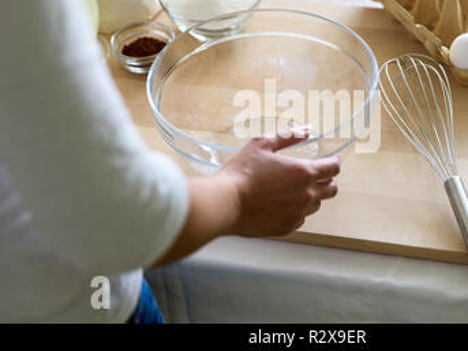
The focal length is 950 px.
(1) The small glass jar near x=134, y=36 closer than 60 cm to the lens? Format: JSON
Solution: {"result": false}
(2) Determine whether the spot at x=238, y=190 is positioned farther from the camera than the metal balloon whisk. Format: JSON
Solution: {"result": false}
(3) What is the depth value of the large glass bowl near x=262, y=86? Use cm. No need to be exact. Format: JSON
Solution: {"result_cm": 102}
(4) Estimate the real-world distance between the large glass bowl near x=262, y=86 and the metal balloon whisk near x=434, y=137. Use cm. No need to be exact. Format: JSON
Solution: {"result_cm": 20}
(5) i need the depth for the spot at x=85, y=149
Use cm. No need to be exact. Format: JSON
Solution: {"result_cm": 62}
